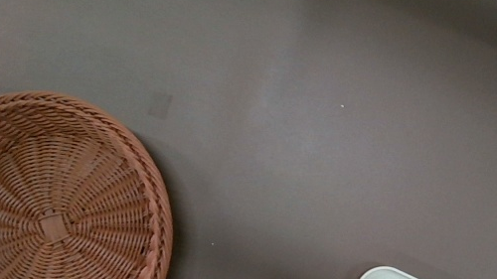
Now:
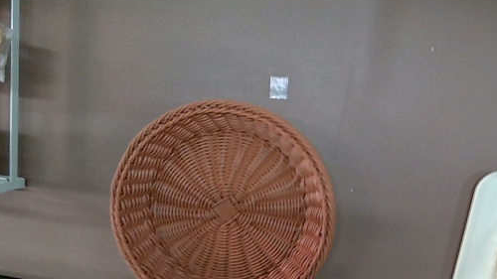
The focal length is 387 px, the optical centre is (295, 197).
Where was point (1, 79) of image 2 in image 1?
out of view
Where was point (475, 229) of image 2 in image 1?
out of view
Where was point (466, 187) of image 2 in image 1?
[350, 275]
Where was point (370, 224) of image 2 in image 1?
out of view
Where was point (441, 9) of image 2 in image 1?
[361, 66]
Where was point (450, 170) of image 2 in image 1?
[335, 250]
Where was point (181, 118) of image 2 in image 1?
[19, 105]
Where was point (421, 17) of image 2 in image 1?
[337, 69]
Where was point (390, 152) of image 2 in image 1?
[268, 210]
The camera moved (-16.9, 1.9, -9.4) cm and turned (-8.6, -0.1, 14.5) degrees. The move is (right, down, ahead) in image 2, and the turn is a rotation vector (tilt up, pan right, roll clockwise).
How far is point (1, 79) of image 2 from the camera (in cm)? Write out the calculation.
Same point in image 1: out of view, so can't triangulate
Depth ≈ 46.8 cm
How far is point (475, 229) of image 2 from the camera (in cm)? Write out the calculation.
Same point in image 1: out of view, so can't triangulate
Depth ≈ 56.2 cm
